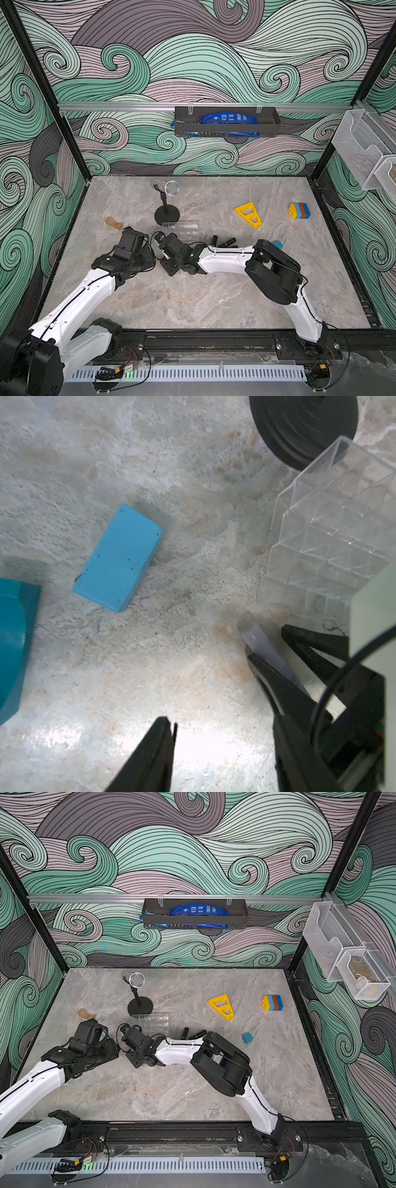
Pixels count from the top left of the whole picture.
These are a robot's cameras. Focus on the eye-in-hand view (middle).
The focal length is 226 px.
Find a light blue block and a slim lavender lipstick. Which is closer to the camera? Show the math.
Light blue block: pixel (119, 558), depth ≈ 13.5 cm
Slim lavender lipstick: pixel (261, 641), depth ≈ 18.8 cm
Depths: 13.5 < 18.8
Closer to the camera: light blue block
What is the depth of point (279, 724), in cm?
8.6
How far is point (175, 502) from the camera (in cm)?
17.5
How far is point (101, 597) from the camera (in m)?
0.131
